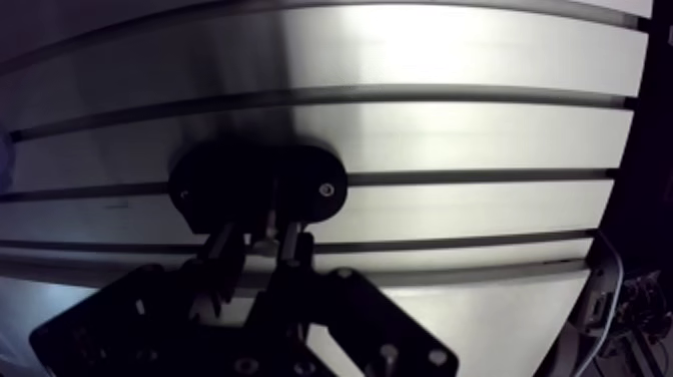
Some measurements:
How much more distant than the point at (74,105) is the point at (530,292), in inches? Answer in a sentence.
From the camera, the point at (530,292) is more distant than the point at (74,105) by 2.3 inches.
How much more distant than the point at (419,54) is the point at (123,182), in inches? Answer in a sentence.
From the camera, the point at (123,182) is more distant than the point at (419,54) by 1.8 inches.
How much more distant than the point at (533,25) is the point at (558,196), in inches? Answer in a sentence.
From the camera, the point at (558,196) is more distant than the point at (533,25) by 2.2 inches.
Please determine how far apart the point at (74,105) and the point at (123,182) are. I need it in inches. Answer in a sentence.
The straight-line distance between the point at (74,105) and the point at (123,182) is 2.4 inches.
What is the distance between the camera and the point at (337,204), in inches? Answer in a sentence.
The distance between the lens and the point at (337,204) is 8.2 inches.
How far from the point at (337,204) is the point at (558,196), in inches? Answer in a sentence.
The point at (558,196) and the point at (337,204) are 5.6 inches apart.
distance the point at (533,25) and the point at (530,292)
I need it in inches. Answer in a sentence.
The point at (533,25) and the point at (530,292) sit about 7.2 inches from each other.
